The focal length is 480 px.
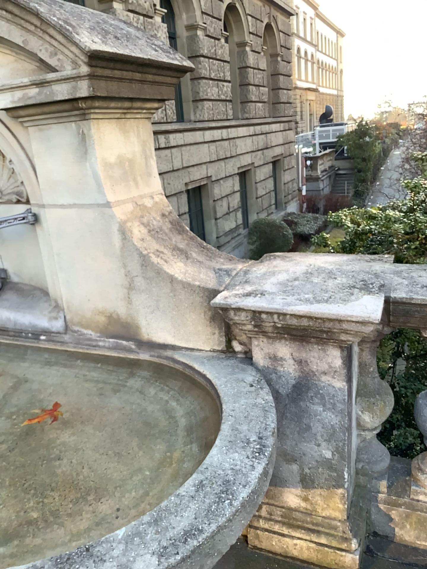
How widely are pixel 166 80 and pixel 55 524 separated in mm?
1565

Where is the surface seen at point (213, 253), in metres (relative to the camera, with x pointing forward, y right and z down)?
(2.03, 0.00, -0.11)

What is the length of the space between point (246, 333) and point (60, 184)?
2.98 ft

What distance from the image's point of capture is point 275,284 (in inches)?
64.2

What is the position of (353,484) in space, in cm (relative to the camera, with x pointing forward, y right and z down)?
(188, 56, 81)

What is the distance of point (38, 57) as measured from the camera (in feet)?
5.60

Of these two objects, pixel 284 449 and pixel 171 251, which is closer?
pixel 284 449

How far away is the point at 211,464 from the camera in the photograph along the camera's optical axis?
3.92 ft

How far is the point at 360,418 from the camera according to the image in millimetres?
1797

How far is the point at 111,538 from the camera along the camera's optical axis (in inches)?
39.6

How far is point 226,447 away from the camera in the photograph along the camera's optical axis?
1253 millimetres

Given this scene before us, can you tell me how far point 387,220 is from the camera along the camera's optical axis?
2529 millimetres

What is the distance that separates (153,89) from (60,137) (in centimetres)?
40

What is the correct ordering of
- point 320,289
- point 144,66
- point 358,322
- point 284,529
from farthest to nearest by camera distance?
point 284,529
point 144,66
point 320,289
point 358,322

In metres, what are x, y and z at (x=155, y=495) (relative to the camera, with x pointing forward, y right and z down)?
(1.12, -0.13, 0.51)

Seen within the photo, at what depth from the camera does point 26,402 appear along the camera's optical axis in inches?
90.6

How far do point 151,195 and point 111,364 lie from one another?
0.75 m

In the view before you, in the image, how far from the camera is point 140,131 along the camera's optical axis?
1931 mm

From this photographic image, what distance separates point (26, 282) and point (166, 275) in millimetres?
867

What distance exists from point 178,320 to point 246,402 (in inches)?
18.9

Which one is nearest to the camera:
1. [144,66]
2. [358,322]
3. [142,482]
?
[142,482]

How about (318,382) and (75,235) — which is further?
(75,235)

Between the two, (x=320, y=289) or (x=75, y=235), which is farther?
(x=75, y=235)
